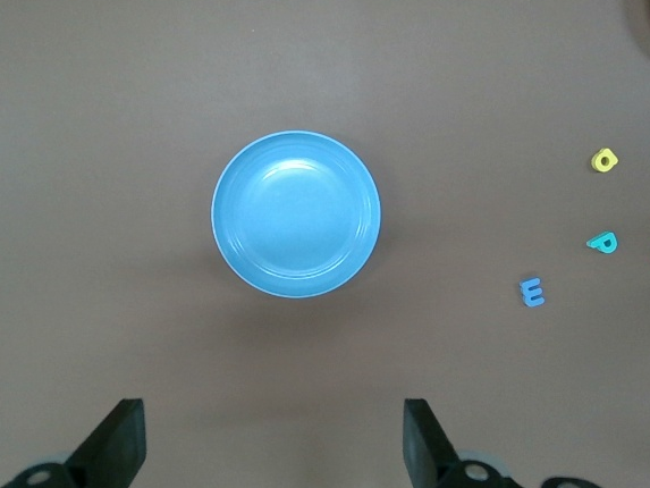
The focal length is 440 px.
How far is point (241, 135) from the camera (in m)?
0.520
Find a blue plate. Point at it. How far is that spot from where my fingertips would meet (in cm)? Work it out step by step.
Where the fingertips would meet: at (275, 408), depth ≈ 16.4 cm
Blue plate: at (295, 208), depth ≈ 53.3 cm
Ahead = object depth − fingertip depth = 53.3 − 16.4 = 36.9 cm
Right of the fingertips ≈ 0.1 cm
Down from the fingertips ≈ -10.3 cm
Total distance = √(ahead² + right² + down²) = √(36.9² + 0.1² + (-10.3)²) = 38.3 cm
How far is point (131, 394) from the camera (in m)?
0.577
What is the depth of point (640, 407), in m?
0.598
